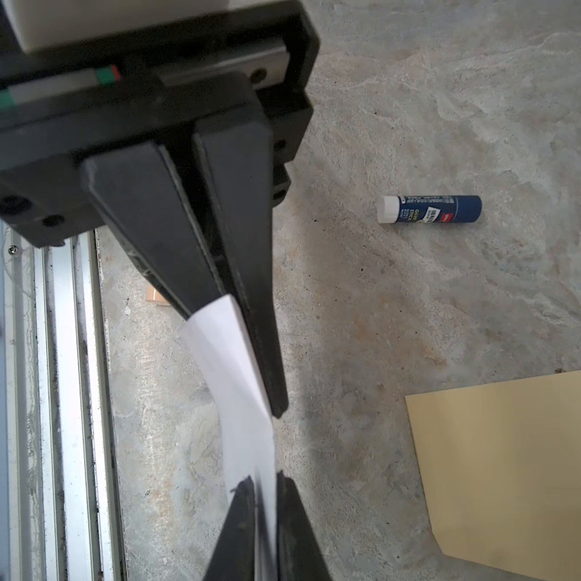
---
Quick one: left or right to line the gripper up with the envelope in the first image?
right
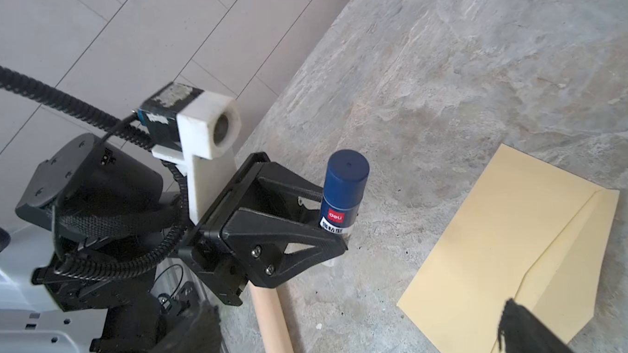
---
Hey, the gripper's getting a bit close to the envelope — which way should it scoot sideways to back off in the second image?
left
